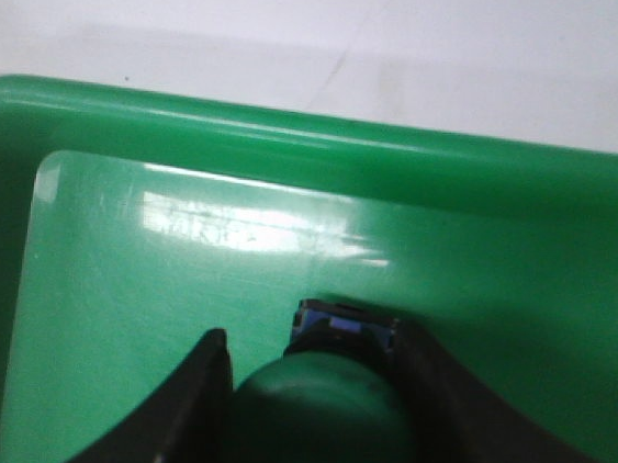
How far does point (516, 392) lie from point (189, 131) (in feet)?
0.420

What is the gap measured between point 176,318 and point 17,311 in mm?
60

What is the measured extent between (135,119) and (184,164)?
0.082 feet

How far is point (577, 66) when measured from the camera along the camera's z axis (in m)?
0.164

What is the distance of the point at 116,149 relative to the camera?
18.5cm

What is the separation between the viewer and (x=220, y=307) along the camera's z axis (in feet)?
0.608

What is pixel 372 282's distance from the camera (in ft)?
0.579

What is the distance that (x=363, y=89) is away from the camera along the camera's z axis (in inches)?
6.94

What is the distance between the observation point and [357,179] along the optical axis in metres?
0.165

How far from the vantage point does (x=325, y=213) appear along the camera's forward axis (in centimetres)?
17.9

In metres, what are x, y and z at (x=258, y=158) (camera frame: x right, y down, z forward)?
(-0.016, -0.023, 0.167)

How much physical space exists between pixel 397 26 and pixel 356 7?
0.051 feet

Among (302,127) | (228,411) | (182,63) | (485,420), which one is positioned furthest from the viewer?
(182,63)

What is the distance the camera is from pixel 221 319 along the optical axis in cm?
18.5

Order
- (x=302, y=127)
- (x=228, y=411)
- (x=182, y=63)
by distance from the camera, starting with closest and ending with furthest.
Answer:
1. (x=228, y=411)
2. (x=302, y=127)
3. (x=182, y=63)

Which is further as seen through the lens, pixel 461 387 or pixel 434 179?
pixel 434 179

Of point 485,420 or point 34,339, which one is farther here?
point 34,339

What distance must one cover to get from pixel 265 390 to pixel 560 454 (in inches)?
1.97

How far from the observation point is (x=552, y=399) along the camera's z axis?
168mm

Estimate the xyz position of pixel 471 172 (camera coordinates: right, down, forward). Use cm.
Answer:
(4.4, -1.6, 14.7)

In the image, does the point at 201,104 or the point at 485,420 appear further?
the point at 201,104

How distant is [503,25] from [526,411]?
0.392ft

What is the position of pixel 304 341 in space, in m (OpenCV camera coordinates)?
(-0.001, 0.023, 0.114)
